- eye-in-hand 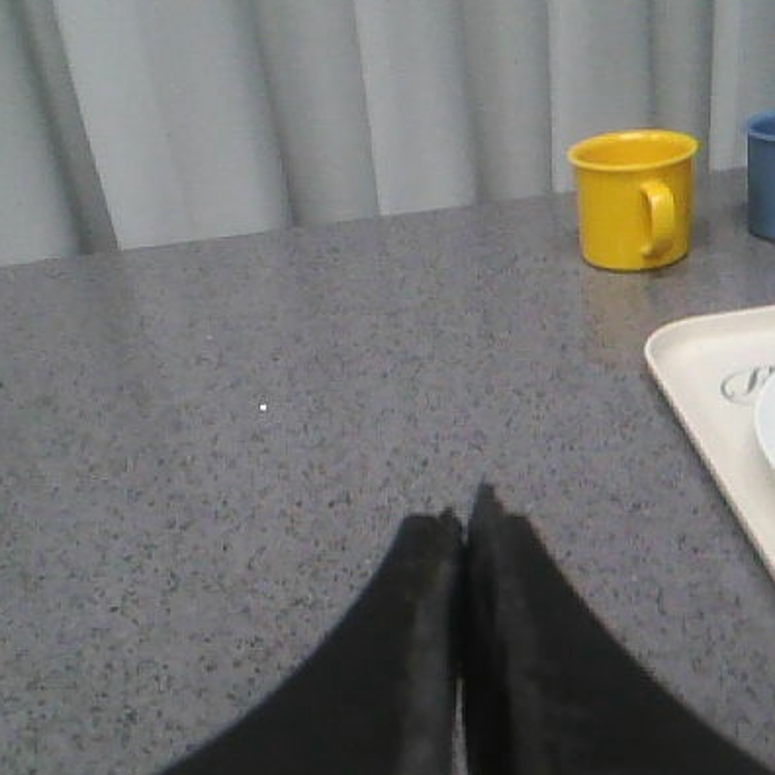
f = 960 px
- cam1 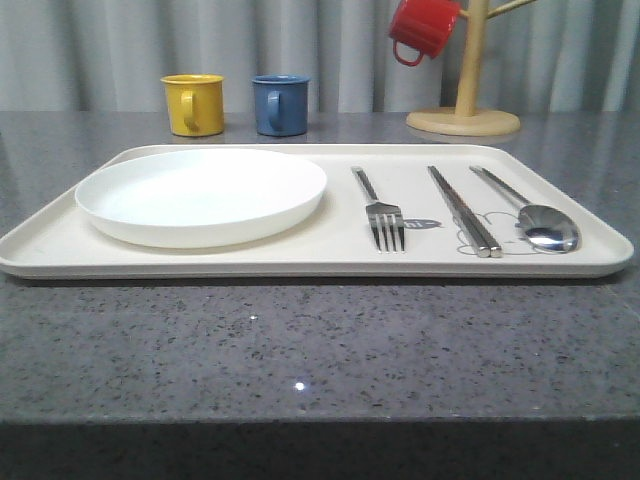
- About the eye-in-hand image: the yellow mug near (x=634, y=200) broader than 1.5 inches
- Yes.
